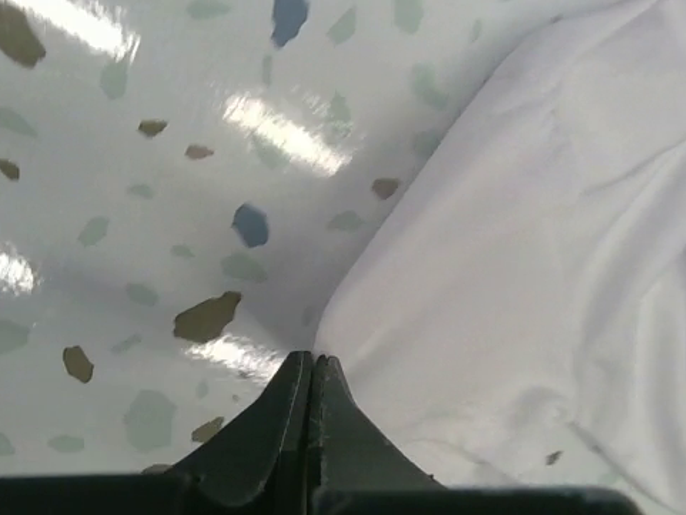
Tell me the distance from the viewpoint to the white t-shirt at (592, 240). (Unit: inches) 9.4 inches.
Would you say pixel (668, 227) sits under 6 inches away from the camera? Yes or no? No.
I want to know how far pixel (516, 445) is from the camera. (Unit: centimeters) 25.6 centimeters.
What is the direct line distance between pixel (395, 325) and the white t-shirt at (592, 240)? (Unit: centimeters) 9.6 centimeters.
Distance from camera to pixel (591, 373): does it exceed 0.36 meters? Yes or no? No.
